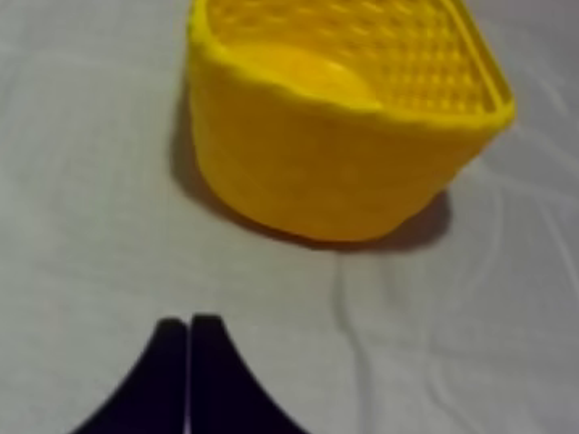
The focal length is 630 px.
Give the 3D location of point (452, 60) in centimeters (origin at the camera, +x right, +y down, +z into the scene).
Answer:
(10.9, -10.1, 39.5)

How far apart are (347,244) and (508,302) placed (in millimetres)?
109

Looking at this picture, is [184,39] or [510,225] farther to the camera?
[184,39]

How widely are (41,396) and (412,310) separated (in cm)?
20.0

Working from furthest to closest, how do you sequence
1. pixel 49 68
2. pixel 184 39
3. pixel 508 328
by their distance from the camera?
pixel 184 39 → pixel 49 68 → pixel 508 328

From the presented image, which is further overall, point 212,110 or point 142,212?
point 142,212

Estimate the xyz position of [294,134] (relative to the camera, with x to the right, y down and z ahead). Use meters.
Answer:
(0.002, -0.038, 0.287)

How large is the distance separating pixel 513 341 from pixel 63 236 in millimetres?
260

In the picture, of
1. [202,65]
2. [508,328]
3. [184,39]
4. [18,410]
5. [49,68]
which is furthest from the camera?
[184,39]

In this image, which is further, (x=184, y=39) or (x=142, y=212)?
(x=184, y=39)

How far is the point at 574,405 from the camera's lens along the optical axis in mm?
329

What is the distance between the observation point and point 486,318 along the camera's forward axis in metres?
0.355

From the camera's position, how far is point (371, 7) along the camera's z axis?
45.0 cm

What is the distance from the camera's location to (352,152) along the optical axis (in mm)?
292

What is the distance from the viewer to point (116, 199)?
1.094 ft

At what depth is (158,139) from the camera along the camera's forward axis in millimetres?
374

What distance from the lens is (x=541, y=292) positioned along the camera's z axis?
15.14 inches

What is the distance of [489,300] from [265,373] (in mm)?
155

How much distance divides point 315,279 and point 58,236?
137 mm

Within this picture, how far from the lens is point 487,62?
0.357 metres

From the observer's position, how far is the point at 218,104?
291 millimetres

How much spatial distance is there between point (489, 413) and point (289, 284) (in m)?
0.129

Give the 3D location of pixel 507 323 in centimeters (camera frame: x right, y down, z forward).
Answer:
(13.1, 6.4, 35.7)
